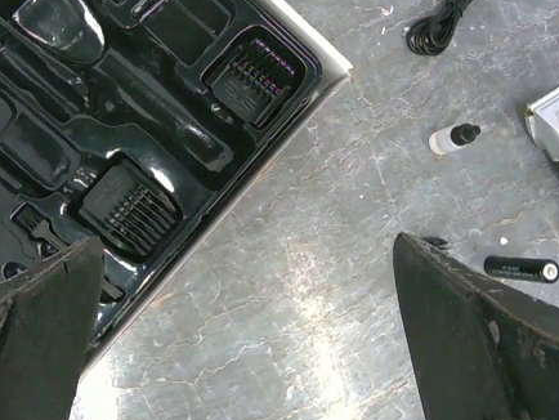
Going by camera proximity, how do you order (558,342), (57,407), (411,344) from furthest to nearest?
1. (411,344)
2. (57,407)
3. (558,342)

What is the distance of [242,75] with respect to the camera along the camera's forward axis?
1.088ft

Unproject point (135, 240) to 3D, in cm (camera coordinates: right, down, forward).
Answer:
(-9.1, 1.9, 31.8)

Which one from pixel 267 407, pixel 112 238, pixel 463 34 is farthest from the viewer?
pixel 463 34

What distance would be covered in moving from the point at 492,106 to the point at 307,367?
0.922 feet

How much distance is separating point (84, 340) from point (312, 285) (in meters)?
0.288

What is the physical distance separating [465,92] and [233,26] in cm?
23.4

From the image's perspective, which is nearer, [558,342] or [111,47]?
[558,342]

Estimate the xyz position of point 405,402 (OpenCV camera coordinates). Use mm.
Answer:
(101, 155, 420)

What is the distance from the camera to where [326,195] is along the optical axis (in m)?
0.415

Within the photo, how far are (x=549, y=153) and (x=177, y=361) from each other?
36.7cm

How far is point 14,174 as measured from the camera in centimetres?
31.0

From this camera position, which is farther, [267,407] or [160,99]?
[267,407]

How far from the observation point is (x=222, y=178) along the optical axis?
1.079ft

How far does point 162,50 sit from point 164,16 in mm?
23

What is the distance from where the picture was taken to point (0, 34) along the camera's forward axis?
29.8 centimetres

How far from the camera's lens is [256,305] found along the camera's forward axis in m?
0.396

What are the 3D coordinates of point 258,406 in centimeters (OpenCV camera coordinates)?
(-1.7, 14.9, 39.1)

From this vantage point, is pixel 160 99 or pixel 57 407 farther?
pixel 160 99

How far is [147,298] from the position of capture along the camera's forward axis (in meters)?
0.319

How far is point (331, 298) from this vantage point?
0.410m

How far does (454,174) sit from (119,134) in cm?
28.5

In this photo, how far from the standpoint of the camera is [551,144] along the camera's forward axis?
0.447 metres
